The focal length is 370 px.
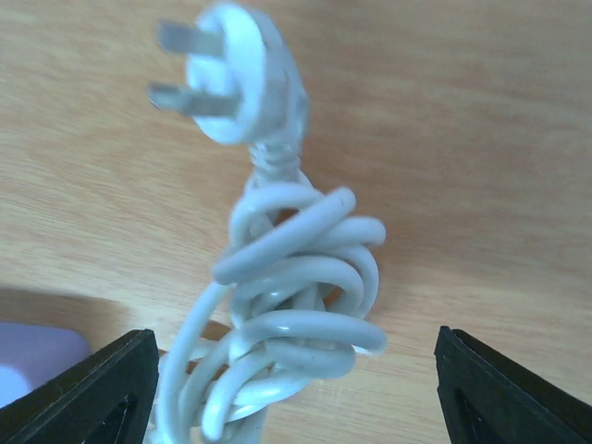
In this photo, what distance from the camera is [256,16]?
8.6cm

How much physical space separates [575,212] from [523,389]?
0.097 meters

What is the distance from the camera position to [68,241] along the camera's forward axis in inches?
6.06

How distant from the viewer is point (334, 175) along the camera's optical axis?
13.7cm

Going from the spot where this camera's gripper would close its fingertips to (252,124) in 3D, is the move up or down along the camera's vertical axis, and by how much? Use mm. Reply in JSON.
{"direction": "up", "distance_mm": 57}

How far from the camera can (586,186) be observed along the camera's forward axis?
12.7 centimetres

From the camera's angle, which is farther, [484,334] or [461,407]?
[484,334]

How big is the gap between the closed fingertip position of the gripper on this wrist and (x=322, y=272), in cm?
2.1

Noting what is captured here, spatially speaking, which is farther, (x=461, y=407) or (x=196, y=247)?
(x=196, y=247)

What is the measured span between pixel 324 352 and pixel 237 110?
2.85 inches

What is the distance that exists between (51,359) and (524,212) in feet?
0.610

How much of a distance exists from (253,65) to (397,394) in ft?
0.431

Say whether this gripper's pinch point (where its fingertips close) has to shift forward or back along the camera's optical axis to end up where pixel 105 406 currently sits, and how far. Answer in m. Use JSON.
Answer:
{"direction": "back", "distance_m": 0.024}

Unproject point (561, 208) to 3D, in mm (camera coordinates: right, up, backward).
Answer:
(96, 4, -129)

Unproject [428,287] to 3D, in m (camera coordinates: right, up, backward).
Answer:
(0.051, -0.026, -0.138)

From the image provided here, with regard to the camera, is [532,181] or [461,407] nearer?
[461,407]

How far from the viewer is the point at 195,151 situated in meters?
0.143

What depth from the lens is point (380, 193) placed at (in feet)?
0.446

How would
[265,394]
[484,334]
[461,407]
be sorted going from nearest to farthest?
[461,407], [265,394], [484,334]

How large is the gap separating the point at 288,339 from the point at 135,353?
42mm

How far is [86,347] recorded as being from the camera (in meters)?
0.158

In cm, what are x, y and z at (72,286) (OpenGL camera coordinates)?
(-9.6, -2.9, -15.6)

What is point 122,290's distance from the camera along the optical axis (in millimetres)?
154

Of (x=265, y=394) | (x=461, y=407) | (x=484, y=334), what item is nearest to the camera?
(x=461, y=407)

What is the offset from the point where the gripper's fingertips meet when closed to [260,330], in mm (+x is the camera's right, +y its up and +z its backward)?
(-10, 3, -7)

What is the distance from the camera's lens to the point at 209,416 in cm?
11.5

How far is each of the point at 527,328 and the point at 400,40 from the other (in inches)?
4.58
